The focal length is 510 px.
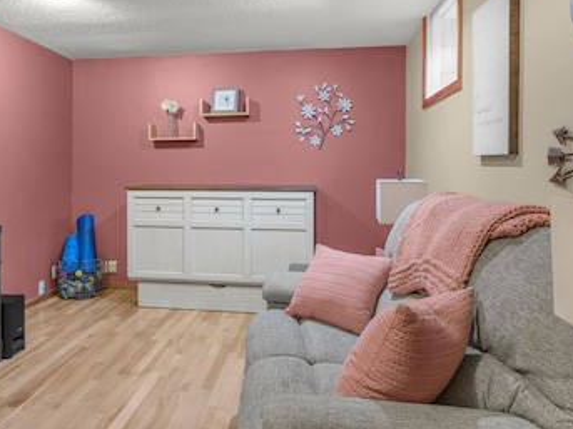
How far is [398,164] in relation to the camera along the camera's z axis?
189 inches

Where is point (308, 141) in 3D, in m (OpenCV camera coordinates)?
(0.18, -0.70, 4.81)

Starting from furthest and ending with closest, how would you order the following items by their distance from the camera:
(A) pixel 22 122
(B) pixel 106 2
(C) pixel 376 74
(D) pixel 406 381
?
(C) pixel 376 74, (A) pixel 22 122, (B) pixel 106 2, (D) pixel 406 381

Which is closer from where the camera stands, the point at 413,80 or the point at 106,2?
the point at 106,2

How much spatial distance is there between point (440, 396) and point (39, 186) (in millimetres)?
3848

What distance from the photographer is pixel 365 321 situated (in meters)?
2.33

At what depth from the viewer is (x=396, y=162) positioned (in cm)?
481

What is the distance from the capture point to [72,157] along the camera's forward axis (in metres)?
4.92

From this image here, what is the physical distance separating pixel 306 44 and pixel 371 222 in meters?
1.73

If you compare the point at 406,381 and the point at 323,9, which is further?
the point at 323,9

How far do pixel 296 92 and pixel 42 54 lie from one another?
7.68 ft

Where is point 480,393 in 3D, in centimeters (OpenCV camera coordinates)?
(50, 46, 148)

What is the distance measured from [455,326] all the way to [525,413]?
0.25 meters

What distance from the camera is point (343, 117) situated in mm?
4780

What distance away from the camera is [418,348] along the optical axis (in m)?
1.38

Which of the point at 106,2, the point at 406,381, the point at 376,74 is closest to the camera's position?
the point at 406,381

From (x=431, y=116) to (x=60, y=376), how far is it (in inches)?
116

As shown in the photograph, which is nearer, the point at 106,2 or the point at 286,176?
the point at 106,2

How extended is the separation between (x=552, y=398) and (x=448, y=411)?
0.75 ft

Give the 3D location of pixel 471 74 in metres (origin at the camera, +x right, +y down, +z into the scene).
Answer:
(0.93, -0.73, 2.72)

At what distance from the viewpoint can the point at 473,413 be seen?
4.50 ft

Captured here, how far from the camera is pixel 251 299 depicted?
4.36 m

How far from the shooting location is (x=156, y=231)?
4373 millimetres
